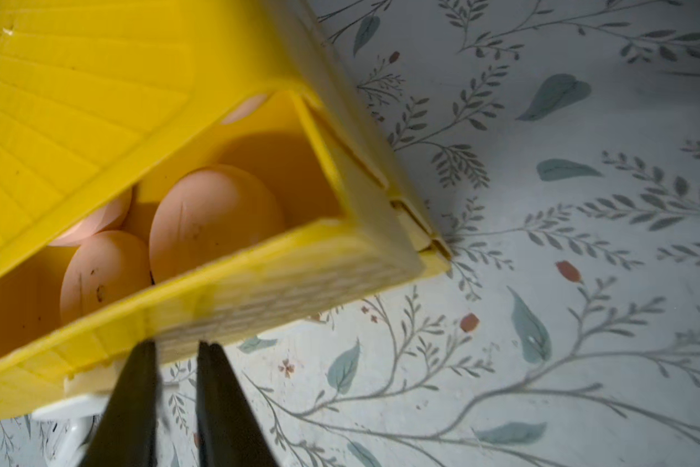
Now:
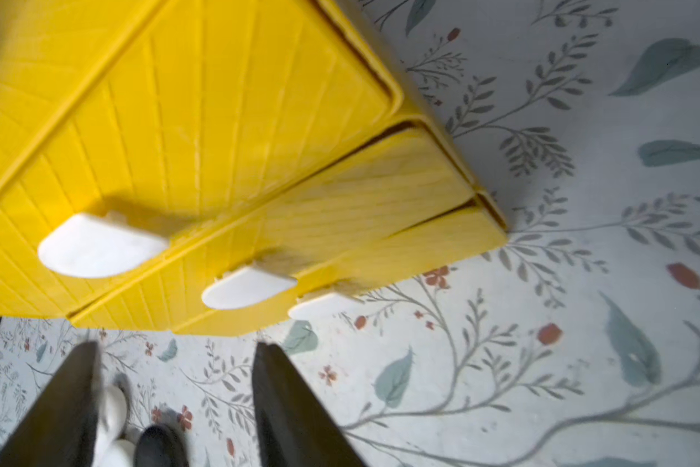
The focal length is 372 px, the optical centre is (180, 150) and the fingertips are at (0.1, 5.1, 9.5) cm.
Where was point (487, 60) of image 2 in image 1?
[422, 82]
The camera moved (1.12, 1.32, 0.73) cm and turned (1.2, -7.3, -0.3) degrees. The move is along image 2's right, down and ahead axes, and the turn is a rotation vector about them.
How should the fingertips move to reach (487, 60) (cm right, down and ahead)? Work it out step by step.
In image 1: (422, 82)
Lens distortion: small
Without the rotation = (422, 82) rotated by (-1.2, 7.3, 0.3) degrees = (495, 85)
Disparity in y = 85 - 60 = 25 px
Pixels from centre = 85 - 150 = -65 px
Depth = (focal length * move down - pixels from centre * move ahead) / disparity = (372 * 1.32 - (-65) * 0.73) / 25 = (491.04 - (-47.45)) / 25 = 538.49 / 25 = 21.5 cm
Right of the camera ≈ 17.9 cm
Down from the camera ≈ -4.9 cm
Offset = (right, down, depth) - fingertips = (17.9, -4.9, 21.5) - (0.1, 5.1, 9.5) = (17.8, -10.0, 12.0) cm
If I closed now, would that point be between the fingertips? no
